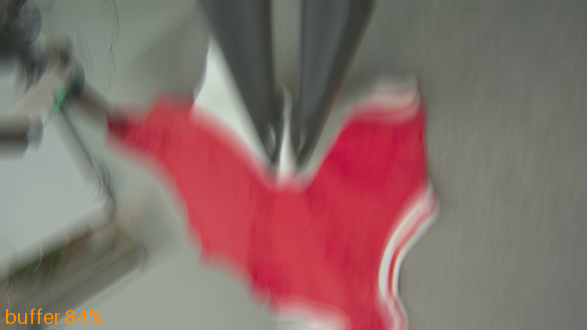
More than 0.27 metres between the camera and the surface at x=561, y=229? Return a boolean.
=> False
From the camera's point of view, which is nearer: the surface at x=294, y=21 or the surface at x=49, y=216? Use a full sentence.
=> From the camera's viewpoint, the closer of the surface at x=294, y=21 and the surface at x=49, y=216 is the surface at x=294, y=21.
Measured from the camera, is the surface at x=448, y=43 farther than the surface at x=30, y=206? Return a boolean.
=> False
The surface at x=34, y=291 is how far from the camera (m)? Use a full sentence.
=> Seen from the camera, the surface at x=34, y=291 lies at a depth of 3.16 metres.
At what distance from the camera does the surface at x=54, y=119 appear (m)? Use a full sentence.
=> In this image, the depth of the surface at x=54, y=119 is roughly 2.57 metres.
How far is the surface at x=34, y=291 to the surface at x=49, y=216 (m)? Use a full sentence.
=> Measured in 3D, the distance from the surface at x=34, y=291 to the surface at x=49, y=216 is 1.49 metres.
